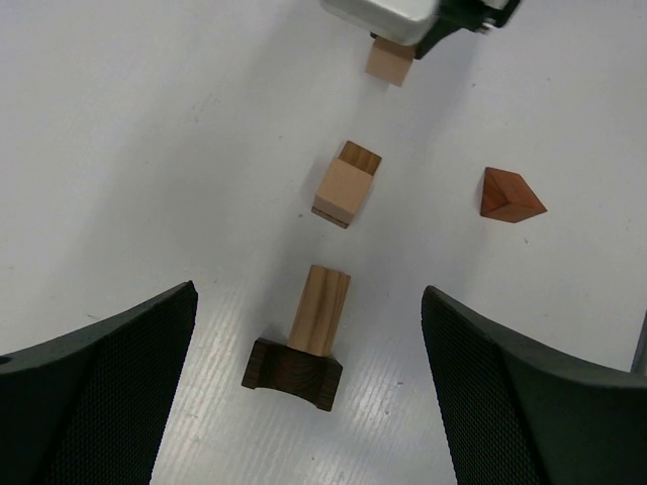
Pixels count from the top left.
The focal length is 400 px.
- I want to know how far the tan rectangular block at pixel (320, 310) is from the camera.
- 10.8in.
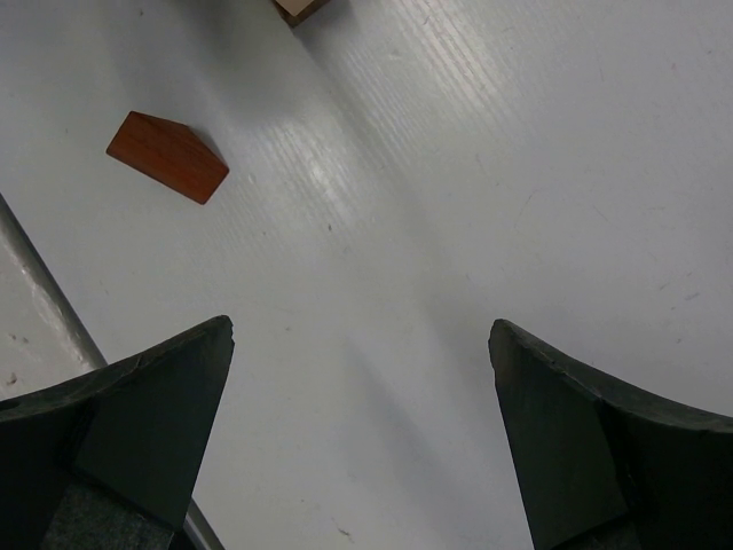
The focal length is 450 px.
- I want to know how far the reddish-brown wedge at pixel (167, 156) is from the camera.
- 9.9in.
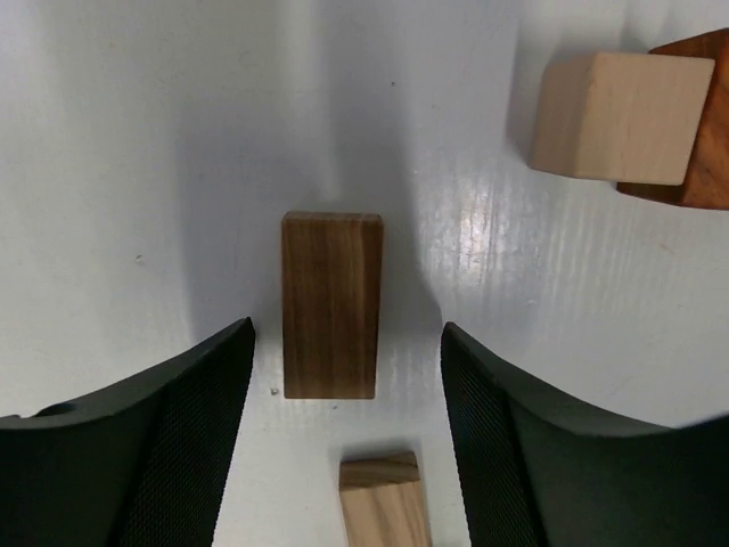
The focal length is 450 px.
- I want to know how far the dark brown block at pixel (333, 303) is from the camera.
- 5.3in.
